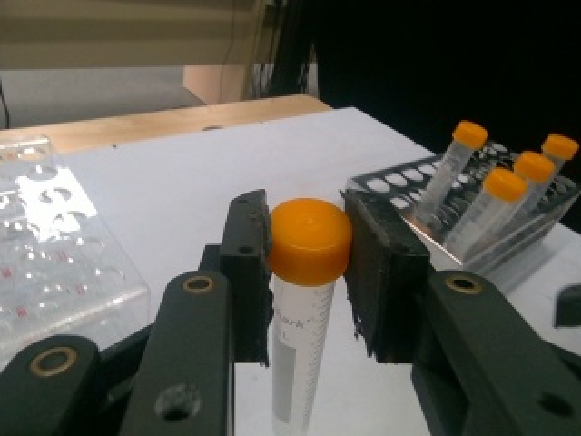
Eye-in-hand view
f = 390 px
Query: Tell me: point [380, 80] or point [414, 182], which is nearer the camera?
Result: Point [414, 182]
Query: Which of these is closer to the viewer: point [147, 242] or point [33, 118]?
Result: Point [147, 242]
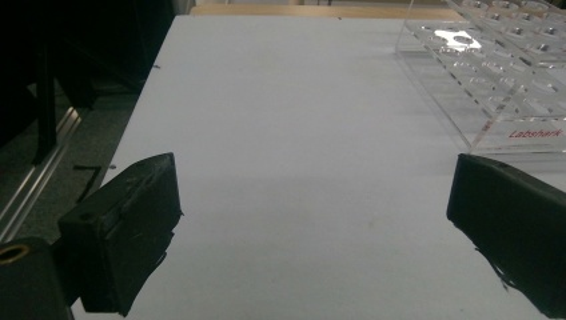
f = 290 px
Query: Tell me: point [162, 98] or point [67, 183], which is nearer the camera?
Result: Point [162, 98]
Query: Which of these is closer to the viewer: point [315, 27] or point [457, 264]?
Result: Point [457, 264]
